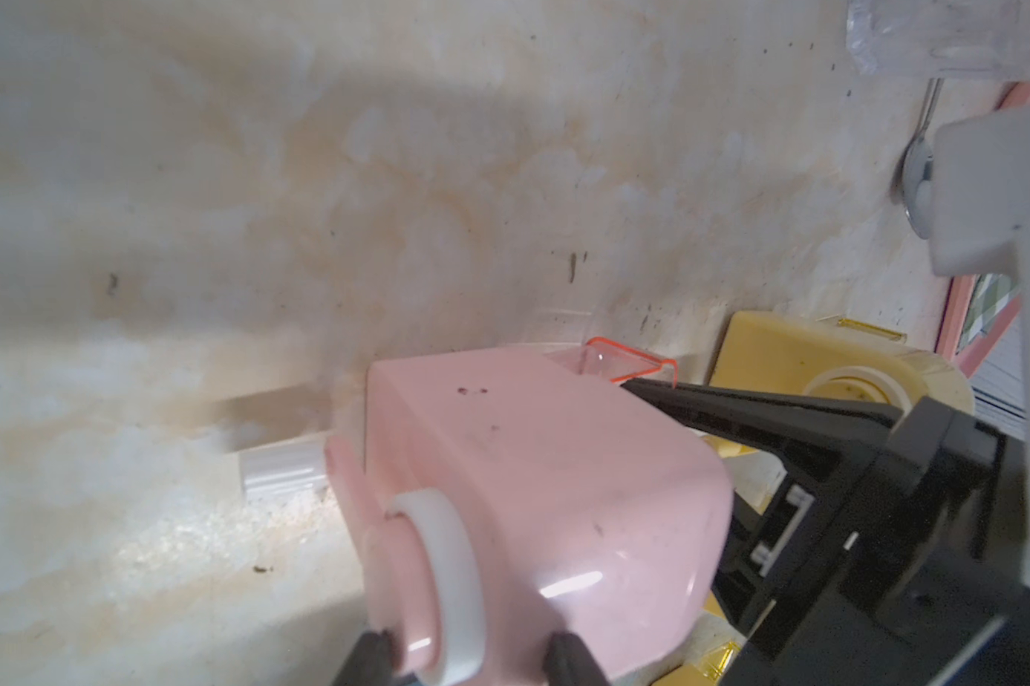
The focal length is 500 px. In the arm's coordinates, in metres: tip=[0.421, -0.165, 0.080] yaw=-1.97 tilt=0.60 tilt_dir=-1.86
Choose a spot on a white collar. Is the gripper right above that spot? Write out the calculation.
White collar: pixel (441, 589)
Going straight down, the gripper lands at: (447, 637)
Offset right in the picture ~ -0.003 m
Offset up in the picture ~ 0.016 m
Picture right, in the arm's axes = (cos(yaw), sin(yaw)) = (cos(-1.97), sin(-1.97)) = (-0.389, -0.921)
Picture up, in the arm's axes = (-sin(yaw), cos(yaw)) = (0.921, -0.389)
Move = offset right * picture right + offset up * picture up = -0.003 * (-0.389, -0.921) + 0.016 * (0.921, -0.389) = (0.016, -0.003) m
Target = tip + move = (0.421, -0.165) + (0.016, -0.003) = (0.437, -0.168) m
Distance to move = sqrt(0.016**2 + (-0.003)**2) = 0.016 m
Lined up (within 0.02 m)? 0.016 < 0.02, so yes
